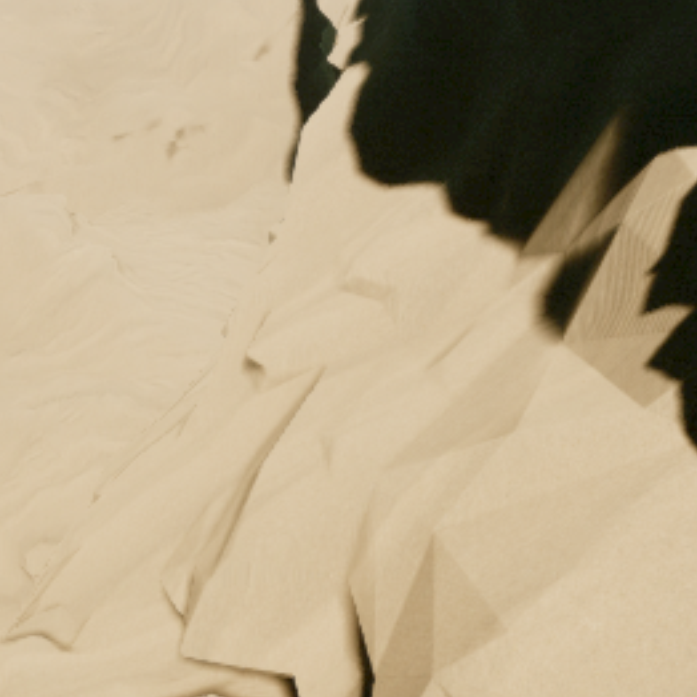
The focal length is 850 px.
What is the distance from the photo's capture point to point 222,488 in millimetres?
8280

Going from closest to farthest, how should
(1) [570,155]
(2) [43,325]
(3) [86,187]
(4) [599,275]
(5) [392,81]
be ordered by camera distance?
(4) [599,275], (1) [570,155], (5) [392,81], (2) [43,325], (3) [86,187]

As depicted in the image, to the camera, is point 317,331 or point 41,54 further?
point 41,54

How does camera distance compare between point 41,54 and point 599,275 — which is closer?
point 599,275

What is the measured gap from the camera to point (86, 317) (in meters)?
22.0

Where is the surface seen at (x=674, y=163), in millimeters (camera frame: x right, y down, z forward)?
(1824, -1112, 5357)

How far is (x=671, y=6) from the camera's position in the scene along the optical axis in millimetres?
5737

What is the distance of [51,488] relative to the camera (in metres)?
19.2

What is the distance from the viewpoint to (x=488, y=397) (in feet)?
20.1

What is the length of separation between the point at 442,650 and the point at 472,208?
4445mm

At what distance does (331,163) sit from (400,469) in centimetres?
449

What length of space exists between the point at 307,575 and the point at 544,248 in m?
3.13

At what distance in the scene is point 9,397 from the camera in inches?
805

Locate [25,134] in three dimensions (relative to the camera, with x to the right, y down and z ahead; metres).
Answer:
(-11.78, -7.83, 28.89)

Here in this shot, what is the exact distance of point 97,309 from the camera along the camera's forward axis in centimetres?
2187

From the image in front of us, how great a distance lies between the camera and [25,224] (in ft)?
73.8

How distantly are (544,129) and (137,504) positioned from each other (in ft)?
17.5

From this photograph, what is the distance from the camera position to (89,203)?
30.2 metres

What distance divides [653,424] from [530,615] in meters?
1.21

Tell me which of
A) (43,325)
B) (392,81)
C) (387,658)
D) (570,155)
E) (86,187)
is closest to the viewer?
(387,658)

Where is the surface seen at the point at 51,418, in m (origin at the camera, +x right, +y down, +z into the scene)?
(-7.08, 1.68, 19.70)

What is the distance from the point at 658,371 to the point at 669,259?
640 mm

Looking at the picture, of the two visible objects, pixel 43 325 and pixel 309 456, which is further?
pixel 43 325
